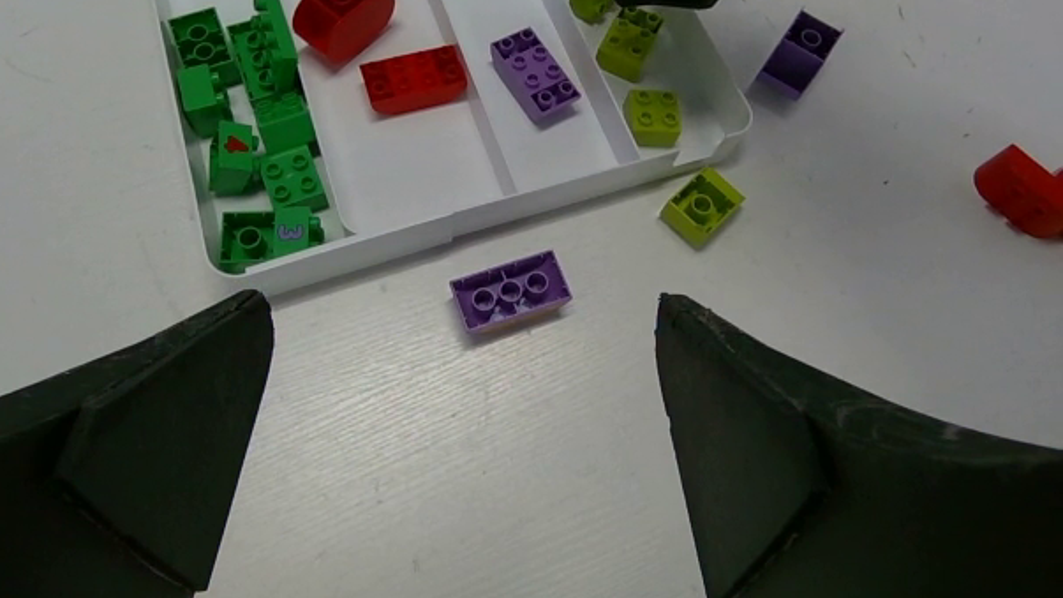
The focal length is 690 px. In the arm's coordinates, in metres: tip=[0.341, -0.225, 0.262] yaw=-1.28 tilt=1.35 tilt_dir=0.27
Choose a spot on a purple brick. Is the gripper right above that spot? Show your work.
Purple brick: at (512, 293)
Going straight down, the gripper lands at: (437, 467)
Gap right in the image ≈ 0.039 m
Gap up in the image ≈ 0.095 m
Image right, in the arm's axes = (cos(yaw), sin(yaw)) = (cos(-1.28), sin(-1.28)) = (0.287, -0.958)
Image up, in the arm's axes = (-sin(yaw), cos(yaw)) = (0.958, 0.287)
Move = gap right × image right + gap up × image up = 0.039 × (0.287, -0.958) + 0.095 × (0.958, 0.287) = (0.102, -0.010) m
Target = tip + move = (0.341, -0.225) + (0.102, -0.010) = (0.443, -0.235) m
Length of the move = √(0.102² + (-0.010)²) = 0.102 m
Lined up (within 0.02 m)? 0.102 ≥ 0.02, so no
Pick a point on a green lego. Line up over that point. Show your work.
Green lego: at (707, 198)
Going straight down, the gripper lands at: (437, 467)
Gap right in the image ≈ 0.159 m
Gap up in the image ≈ 0.157 m
Image right, in the arm's axes = (cos(yaw), sin(yaw)) = (cos(-1.28), sin(-1.28)) = (0.287, -0.958)
Image up, in the arm's axes = (-sin(yaw), cos(yaw)) = (0.958, 0.287)
Move = gap right × image right + gap up × image up = 0.159 × (0.287, -0.958) + 0.157 × (0.958, 0.287) = (0.196, -0.107) m
Target = tip + move = (0.341, -0.225) + (0.196, -0.107) = (0.537, -0.332) m
Length of the move = √(0.196² + (-0.107)²) = 0.223 m
Lined up already (within 0.02 m)? 0.223 ≥ 0.02, so no
